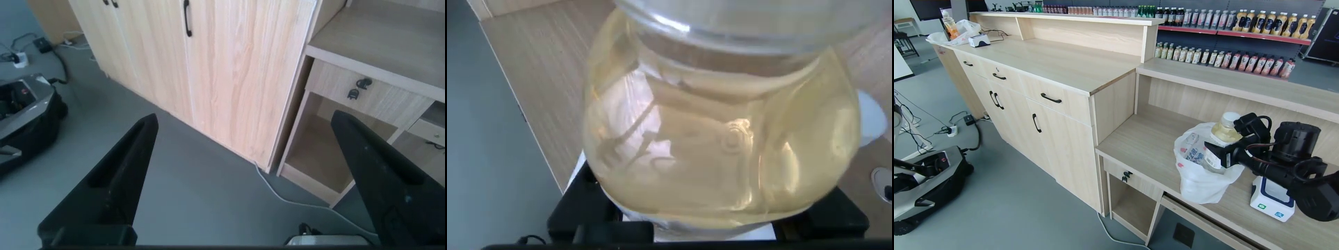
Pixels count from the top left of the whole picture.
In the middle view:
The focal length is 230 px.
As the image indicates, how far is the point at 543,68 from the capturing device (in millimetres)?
352

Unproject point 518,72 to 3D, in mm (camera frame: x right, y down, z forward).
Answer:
(-227, -77, 342)

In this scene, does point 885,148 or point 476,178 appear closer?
point 885,148

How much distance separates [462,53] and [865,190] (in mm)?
1713

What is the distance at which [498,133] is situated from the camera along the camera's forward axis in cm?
101.0

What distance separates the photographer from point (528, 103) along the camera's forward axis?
319mm

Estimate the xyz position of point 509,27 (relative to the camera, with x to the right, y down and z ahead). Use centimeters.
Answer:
(-27.2, -16.5, 38.4)

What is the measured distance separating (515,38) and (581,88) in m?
0.156

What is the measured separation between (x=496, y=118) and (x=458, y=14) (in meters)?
0.833

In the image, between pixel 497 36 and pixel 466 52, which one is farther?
pixel 466 52

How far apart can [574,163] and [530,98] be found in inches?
4.84

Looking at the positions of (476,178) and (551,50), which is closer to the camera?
(551,50)

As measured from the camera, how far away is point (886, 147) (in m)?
0.368

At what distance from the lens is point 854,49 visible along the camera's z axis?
13.69 inches

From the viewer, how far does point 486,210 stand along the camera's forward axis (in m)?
0.855

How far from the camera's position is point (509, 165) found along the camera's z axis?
94.7 cm

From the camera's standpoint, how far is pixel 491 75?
1.156 metres

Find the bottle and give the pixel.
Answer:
(717, 139)
